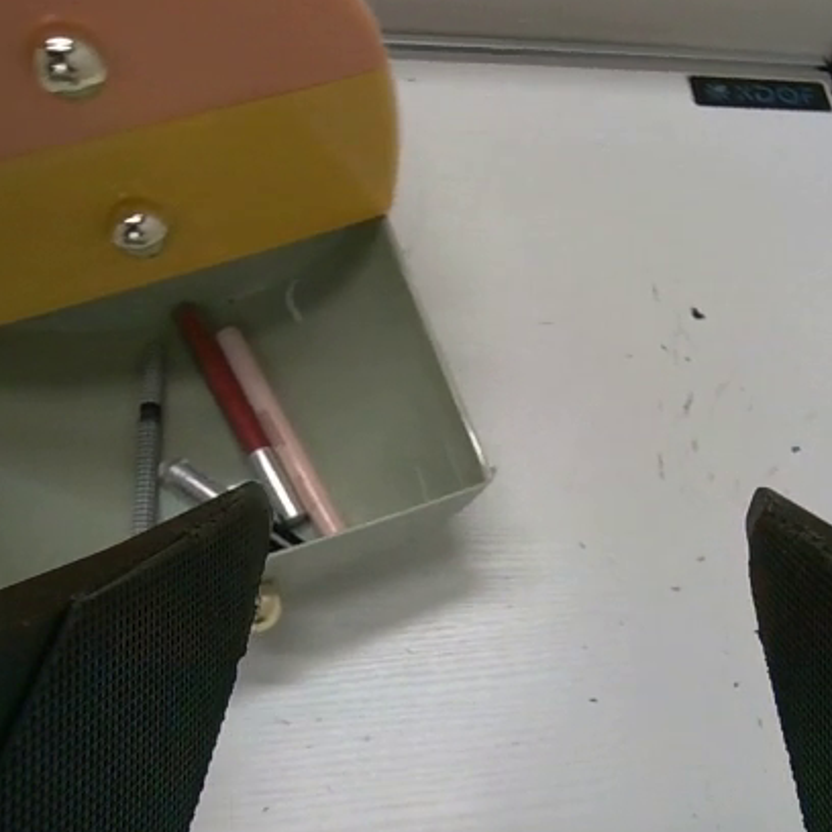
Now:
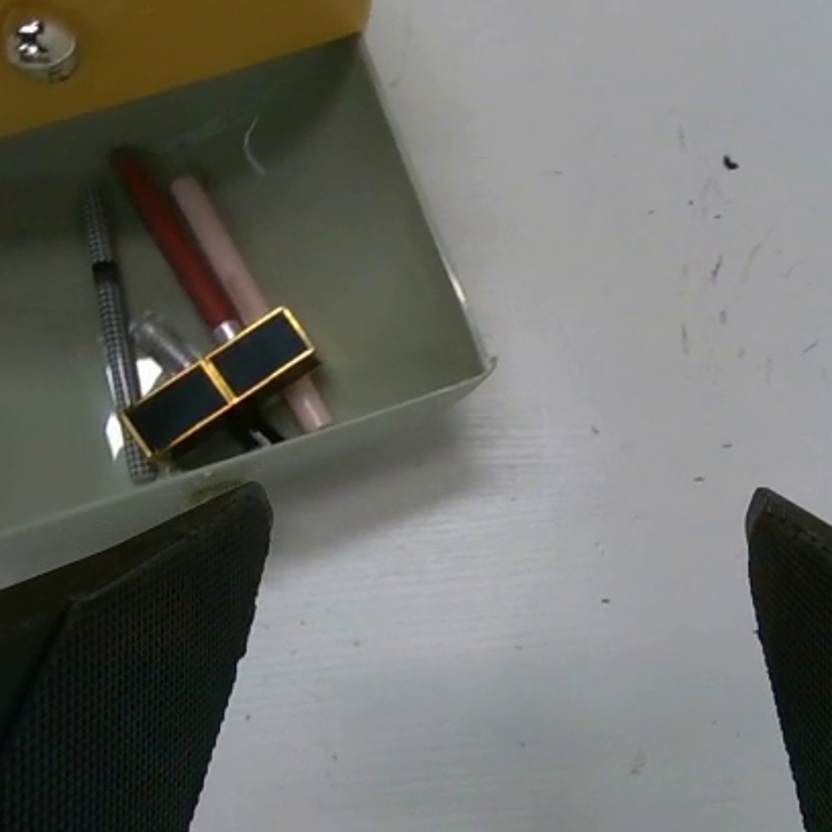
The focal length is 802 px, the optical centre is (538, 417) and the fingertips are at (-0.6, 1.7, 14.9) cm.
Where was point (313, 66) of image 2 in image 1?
[344, 238]
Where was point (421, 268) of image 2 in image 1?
[431, 397]
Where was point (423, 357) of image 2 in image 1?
[430, 475]
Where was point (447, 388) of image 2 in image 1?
[451, 494]
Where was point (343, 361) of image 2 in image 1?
[359, 482]
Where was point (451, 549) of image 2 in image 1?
[453, 652]
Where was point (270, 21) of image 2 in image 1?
[316, 208]
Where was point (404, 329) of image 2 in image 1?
[415, 452]
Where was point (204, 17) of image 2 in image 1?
[266, 207]
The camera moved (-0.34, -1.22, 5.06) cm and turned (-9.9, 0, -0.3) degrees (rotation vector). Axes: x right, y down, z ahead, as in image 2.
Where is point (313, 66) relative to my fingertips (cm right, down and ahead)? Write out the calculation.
In image 1: (344, 238)
Lens distortion: small, but the parallax is too slight for a reliable depth
Depth by eye ≈ 33.3 cm
Right of the camera ≈ -9.5 cm
Down from the camera ≈ -14.8 cm
From the fingertips = (right, down, depth) - fingertips = (-9.5, -14.8, 33.3) - (-0.6, 1.7, 14.9) = (-8.9, -16.5, 18.4) cm
Between the fingers? no
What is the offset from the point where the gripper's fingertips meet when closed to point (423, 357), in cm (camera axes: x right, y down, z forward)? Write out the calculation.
In image 1: (430, 475)
Lens distortion: small, but the parallax is too slight for a reliable depth
Depth by eye ≈ 31.2 cm
Right of the camera = (x - centre x) * depth / focal length = (423 - 538) * 31.2 / 802 = -4.5 cm
Down from the camera = (y - centre y) * depth / focal length = (357 - 417) * 31.2 / 802 = -2.3 cm
From the fingertips = (right, down, depth) - fingertips = (-4.5, -2.3, 31.2) - (-0.6, 1.7, 14.9) = (-3.9, -4.0, 16.3) cm
Between the fingers? no
